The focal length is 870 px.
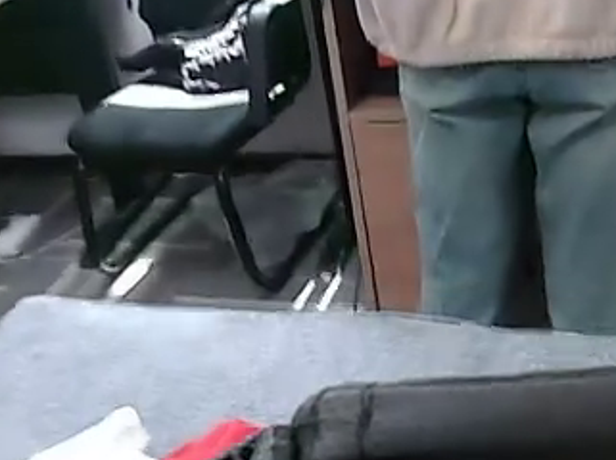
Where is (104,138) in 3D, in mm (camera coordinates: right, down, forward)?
(-472, -210, 2082)

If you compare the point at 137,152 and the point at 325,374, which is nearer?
the point at 325,374

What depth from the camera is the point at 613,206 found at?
1057 millimetres

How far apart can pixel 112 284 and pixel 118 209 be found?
0.376 metres

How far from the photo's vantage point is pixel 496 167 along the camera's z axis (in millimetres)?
1099

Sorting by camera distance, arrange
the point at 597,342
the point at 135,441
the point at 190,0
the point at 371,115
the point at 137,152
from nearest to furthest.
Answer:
the point at 135,441
the point at 597,342
the point at 371,115
the point at 137,152
the point at 190,0

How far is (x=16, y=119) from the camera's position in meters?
2.767

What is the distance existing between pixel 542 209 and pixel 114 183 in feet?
5.512

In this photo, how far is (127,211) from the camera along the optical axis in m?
2.505

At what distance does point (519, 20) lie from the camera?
0.987m

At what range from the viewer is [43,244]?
2.445 m

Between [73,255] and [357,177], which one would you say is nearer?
[357,177]

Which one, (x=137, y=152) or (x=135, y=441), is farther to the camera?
(x=137, y=152)

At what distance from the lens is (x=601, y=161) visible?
1.034 meters

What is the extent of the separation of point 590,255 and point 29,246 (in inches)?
69.28

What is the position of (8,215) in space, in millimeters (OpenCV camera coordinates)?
(-879, -39, 2631)

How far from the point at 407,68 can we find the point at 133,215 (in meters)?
1.528

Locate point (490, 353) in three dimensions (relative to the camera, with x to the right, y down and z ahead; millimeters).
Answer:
(125, 84, 587)

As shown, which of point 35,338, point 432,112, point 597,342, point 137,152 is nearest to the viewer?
point 597,342

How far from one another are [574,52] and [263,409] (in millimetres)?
606

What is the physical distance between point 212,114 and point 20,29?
32.84 inches

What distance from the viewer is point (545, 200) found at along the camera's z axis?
1.101 m

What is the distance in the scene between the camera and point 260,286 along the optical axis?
6.824ft
